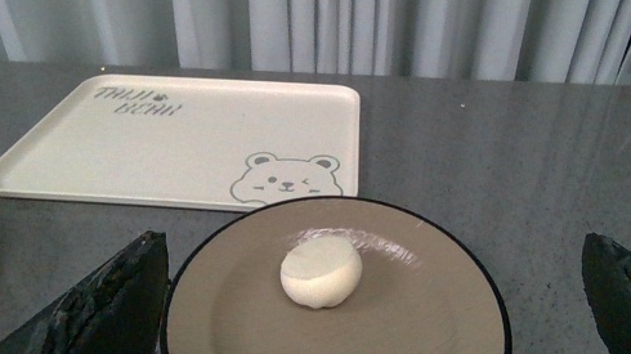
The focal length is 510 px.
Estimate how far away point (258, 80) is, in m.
0.72
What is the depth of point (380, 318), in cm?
36.6
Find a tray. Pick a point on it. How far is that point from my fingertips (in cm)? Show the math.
Where the fingertips would meet: at (362, 248), depth ≈ 10.0 cm
Tray: at (197, 143), depth ≈ 58.4 cm
Forward = object depth - fingertip depth = 58.4 - 10.0 = 48.4 cm
Right of the fingertips ≈ -15.0 cm
Down from the fingertips ≈ -1.1 cm
Total distance = √(forward² + right² + down²) = √(48.4² + (-15.0)² + (-1.1)²) = 50.7 cm
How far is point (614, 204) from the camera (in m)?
0.50
